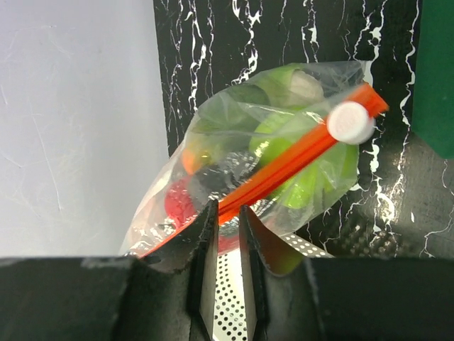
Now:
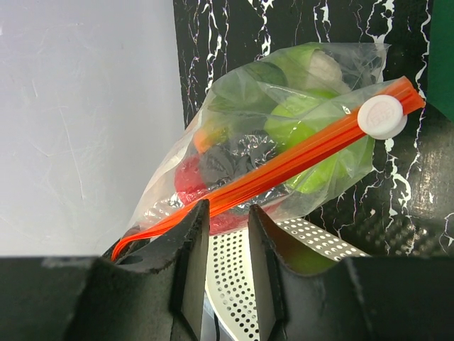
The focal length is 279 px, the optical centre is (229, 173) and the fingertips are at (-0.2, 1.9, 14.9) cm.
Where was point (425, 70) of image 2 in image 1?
[409, 99]
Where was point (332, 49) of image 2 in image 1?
[312, 68]
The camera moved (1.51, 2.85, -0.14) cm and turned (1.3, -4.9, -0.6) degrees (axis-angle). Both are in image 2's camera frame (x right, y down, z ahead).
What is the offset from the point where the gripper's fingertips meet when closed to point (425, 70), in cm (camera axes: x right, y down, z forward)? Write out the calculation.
Same point in image 1: (409, 99)
Lens distortion: small
With the camera's turn undone = (409, 99) rotated by (-1.3, 4.9, 0.6) degrees = (444, 103)
Parallax in y = 103 - 70 = 33 px
Pixels from centre = 103 - 173 = -70 px
Depth = (focal length · move down - pixels from centre · move ahead) / parallax = (279 · 2.85 - (-70) · (-0.14)) / 33 = (795.15 - 9.8) / 33 = 785.35 / 33 = 23.8 cm
Right of the camera ≈ 16.9 cm
Down from the camera ≈ -8.9 cm
From the fingertips = (right, down, depth) - fingertips = (16.9, -8.9, 23.8) - (-0.2, 1.9, 14.9) = (17.1, -10.8, 8.9) cm
Between the fingers? no
